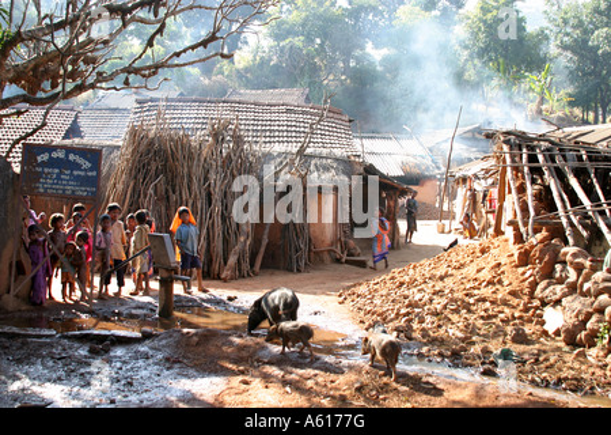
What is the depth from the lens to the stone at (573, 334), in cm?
550.0
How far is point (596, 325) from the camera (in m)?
5.25
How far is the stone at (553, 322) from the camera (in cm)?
592.8
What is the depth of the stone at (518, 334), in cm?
569.9
